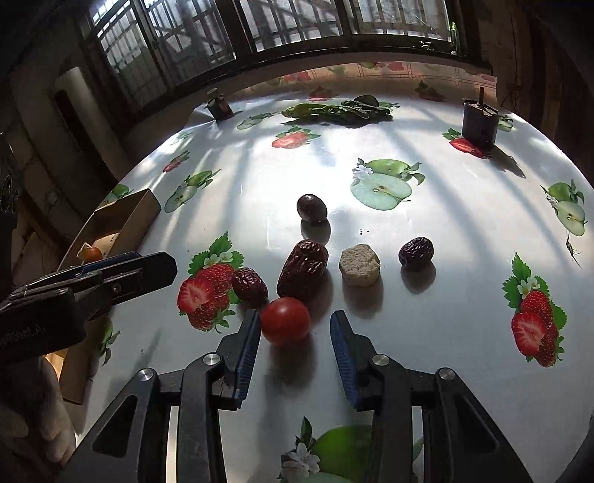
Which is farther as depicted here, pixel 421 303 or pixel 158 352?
pixel 158 352

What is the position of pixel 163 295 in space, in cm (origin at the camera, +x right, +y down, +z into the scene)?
(-12.3, 3.7, 18.8)

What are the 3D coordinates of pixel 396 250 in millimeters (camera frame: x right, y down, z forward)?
(77, -5, 157)

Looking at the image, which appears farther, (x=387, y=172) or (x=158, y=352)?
(x=387, y=172)

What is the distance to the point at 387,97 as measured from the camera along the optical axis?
1.255 ft

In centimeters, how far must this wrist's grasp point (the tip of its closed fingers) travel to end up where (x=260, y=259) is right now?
7.0

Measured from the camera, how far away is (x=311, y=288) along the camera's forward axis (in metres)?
0.141

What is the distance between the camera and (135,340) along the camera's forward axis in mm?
163

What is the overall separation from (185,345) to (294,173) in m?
0.209

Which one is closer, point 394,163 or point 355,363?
point 355,363

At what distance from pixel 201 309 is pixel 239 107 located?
62.7 centimetres

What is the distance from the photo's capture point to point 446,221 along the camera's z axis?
0.524 feet

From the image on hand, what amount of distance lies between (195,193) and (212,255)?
136 millimetres

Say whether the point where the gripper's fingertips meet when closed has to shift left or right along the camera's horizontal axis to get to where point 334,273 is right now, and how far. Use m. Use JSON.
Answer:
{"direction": "right", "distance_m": 0.028}

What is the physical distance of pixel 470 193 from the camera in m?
0.171

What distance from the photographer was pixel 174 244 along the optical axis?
230 millimetres

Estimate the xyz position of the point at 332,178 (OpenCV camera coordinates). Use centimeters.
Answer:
(4.1, -8.2, 22.7)

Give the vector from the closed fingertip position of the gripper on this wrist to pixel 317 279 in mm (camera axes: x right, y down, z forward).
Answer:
(14, -22, 12)

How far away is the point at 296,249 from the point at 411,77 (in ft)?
1.813

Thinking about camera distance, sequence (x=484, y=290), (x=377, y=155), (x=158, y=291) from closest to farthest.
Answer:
1. (x=484, y=290)
2. (x=158, y=291)
3. (x=377, y=155)

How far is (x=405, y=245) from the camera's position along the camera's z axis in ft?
0.473

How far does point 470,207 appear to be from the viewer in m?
0.161

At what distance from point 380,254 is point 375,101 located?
0.324 m

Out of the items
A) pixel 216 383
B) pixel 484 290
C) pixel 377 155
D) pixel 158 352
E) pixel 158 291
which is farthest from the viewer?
pixel 377 155

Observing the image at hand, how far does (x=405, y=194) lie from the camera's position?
19.0 cm

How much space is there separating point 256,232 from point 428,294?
0.150 meters

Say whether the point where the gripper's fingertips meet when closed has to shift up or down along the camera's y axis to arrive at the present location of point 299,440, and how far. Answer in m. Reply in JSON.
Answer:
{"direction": "down", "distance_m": 0.066}
